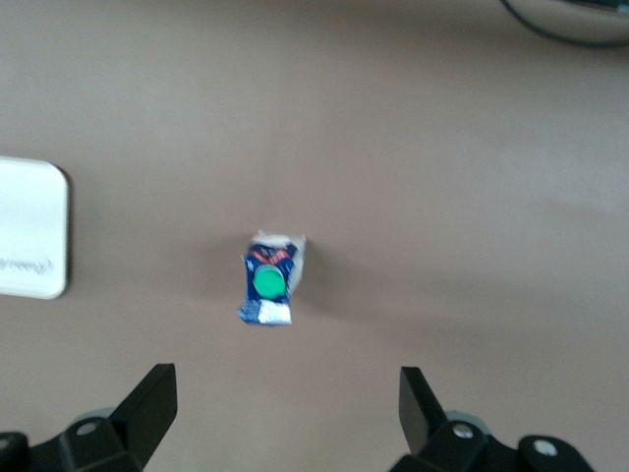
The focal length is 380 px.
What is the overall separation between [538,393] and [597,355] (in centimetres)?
11.4

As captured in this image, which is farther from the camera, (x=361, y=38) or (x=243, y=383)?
(x=243, y=383)

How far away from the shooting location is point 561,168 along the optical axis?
0.578 meters

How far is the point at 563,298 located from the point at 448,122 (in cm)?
33.9

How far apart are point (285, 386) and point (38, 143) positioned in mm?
561

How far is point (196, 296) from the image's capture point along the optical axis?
62.7 centimetres

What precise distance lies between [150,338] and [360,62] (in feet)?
1.831

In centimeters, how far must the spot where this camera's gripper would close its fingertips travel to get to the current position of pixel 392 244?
46.1

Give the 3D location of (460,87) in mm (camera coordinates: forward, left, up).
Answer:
(564, -214, 224)

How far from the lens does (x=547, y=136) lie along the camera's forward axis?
57.1 cm

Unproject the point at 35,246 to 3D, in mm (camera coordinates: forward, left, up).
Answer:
(616, 460, -14)

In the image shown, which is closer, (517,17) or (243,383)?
(517,17)

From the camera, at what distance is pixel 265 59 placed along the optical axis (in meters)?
0.566

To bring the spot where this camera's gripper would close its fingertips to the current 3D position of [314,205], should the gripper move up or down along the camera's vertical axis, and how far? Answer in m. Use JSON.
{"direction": "up", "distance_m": 0.111}

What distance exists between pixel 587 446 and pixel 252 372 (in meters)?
0.588

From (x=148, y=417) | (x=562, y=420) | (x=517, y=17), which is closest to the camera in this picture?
(x=148, y=417)

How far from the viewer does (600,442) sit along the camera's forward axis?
2.117 ft

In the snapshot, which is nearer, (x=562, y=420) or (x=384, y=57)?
(x=384, y=57)

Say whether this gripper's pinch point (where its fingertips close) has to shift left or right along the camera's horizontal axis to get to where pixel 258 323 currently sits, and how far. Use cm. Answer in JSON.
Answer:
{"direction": "left", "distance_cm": 5.5}

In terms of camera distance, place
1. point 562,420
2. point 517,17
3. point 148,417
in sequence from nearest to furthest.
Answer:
point 148,417, point 517,17, point 562,420

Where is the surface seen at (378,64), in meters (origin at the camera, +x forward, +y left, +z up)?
(0.562, -0.092, 0.257)

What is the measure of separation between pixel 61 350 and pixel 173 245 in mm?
278

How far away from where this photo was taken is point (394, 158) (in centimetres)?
58.3

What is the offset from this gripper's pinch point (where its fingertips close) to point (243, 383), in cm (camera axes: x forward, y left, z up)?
(48.5, 11.5, -18.9)

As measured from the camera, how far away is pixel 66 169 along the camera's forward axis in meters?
0.600

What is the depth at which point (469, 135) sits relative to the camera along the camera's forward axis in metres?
0.574

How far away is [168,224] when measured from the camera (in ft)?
1.999
